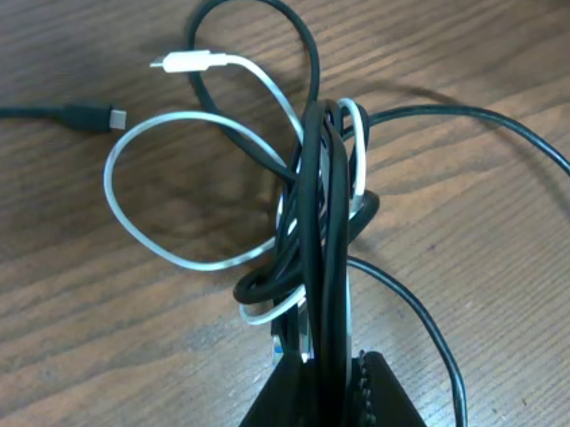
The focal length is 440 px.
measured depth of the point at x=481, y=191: 0.230 meters
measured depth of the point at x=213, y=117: 0.216 meters
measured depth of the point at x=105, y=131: 0.213 meters
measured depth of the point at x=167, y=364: 0.201 meters
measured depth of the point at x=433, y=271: 0.220 meters
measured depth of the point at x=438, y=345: 0.213 meters
